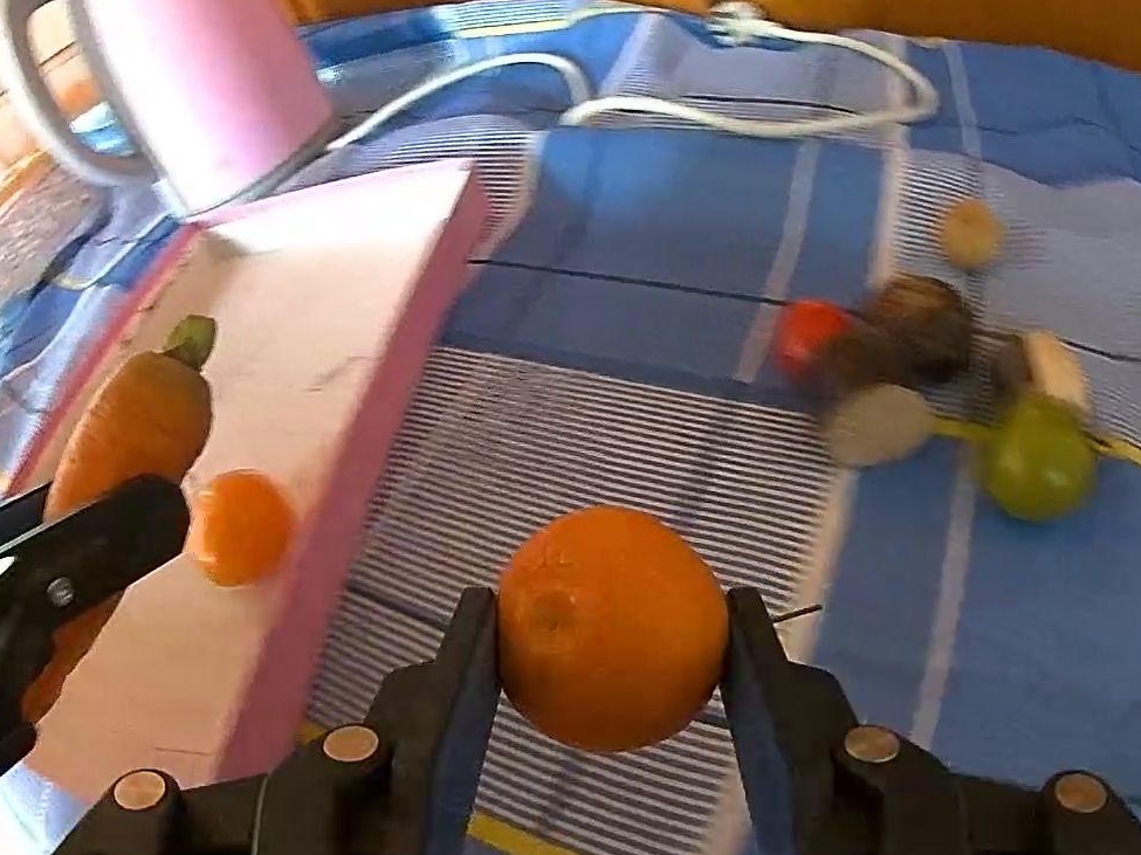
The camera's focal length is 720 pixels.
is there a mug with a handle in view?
yes, there is

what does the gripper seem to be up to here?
sorting produce into a box

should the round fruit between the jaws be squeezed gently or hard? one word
gently

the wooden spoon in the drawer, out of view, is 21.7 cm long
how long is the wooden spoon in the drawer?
21.7 cm

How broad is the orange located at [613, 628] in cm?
3.5 cm

